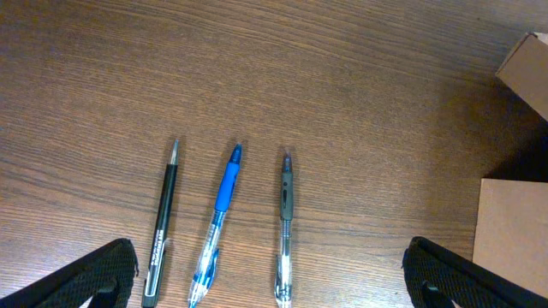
Q: Along the gripper's pointing direction, would the blue pen near column 204, row 274 lie beyond a 19 centimetres advance? Yes or no?
A: No
Q: Gripper-to-blue pen near column 204, row 274 alignment offset, please. [centimetres] No need to be exact. Just the number. Positive means left and down.
A: +6, +11
Q: fingers to the grey pen near column 282, row 283 how far
[centimetres] No need to be exact. Just the number.
A: 16
Q: how far is the black pen near column 151, row 292 off the gripper line vertically in the hand cam
[centimetres] No need to be exact. Just the number. Positive means down.
A: +12
Q: How deep is the black pen near column 151, row 292 relative to the fingertips, in the gripper's pointing direction? [centimetres] No need to be exact. Just the number.
A: 8
Q: Lateral shift needed to align the end effector with the black pen near column 151, row 292? [centimetres] No need to be exact. Just the number. Positive means left.
A: +10
